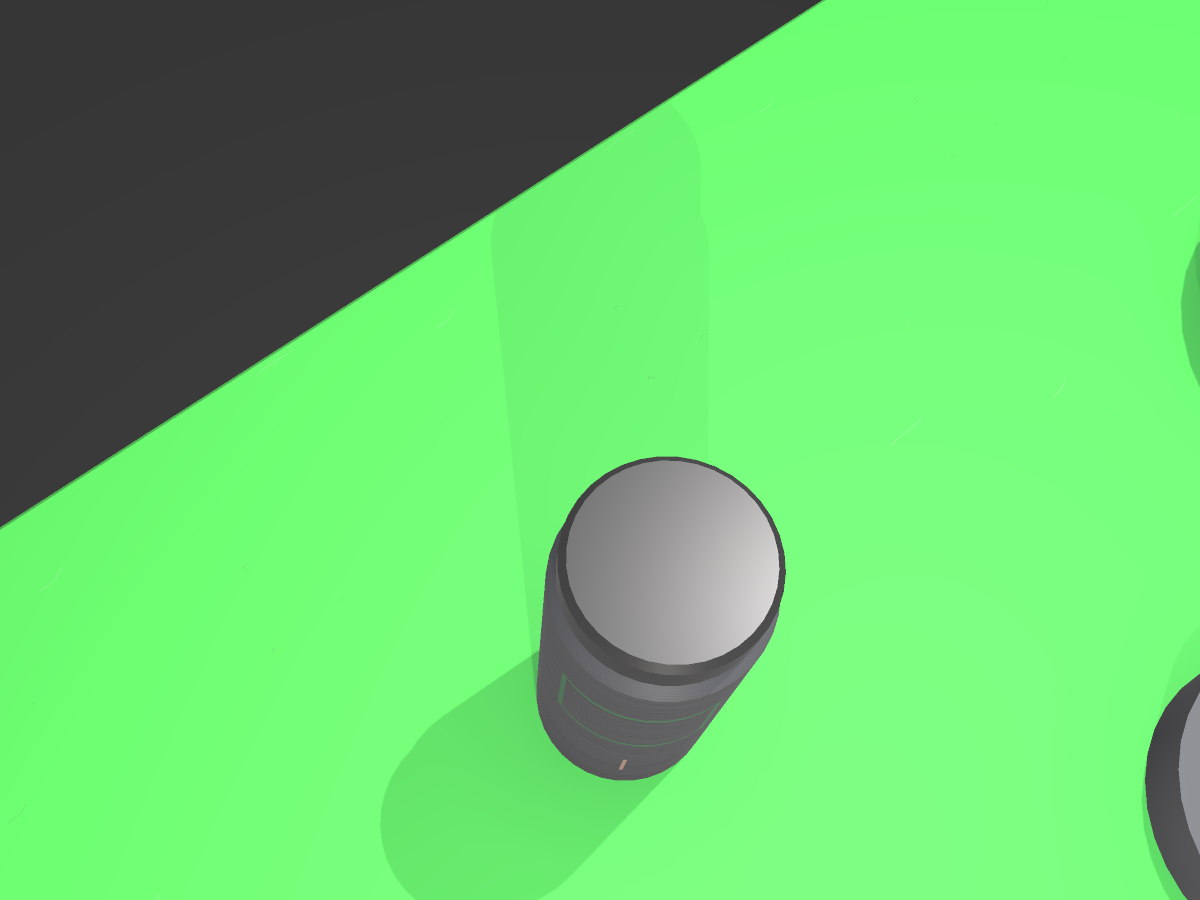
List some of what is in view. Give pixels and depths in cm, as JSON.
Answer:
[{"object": "jar", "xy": [653, 613], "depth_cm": 29.1}]

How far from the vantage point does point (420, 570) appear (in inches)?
17.65

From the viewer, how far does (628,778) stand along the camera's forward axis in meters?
0.414

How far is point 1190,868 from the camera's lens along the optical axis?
41.0 cm

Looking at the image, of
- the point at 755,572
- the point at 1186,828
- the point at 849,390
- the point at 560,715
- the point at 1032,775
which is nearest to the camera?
the point at 755,572

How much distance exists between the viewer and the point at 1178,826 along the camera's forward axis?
0.412 metres

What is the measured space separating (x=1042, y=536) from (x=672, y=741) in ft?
0.626

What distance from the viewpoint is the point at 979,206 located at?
52.8 cm

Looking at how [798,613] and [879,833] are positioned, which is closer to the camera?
[879,833]

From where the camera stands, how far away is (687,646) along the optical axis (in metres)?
0.289

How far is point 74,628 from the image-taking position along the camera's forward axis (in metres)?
0.432

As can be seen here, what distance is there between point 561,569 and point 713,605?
3.7cm

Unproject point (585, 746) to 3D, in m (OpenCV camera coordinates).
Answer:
(-0.004, 0.091, 0.382)

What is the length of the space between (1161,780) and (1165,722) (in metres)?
0.022

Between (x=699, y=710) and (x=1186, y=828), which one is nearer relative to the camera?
(x=699, y=710)

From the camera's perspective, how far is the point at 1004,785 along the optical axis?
43.1 cm

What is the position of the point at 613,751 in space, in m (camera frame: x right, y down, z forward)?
(0.004, 0.090, 0.371)

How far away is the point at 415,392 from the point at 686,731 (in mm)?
188
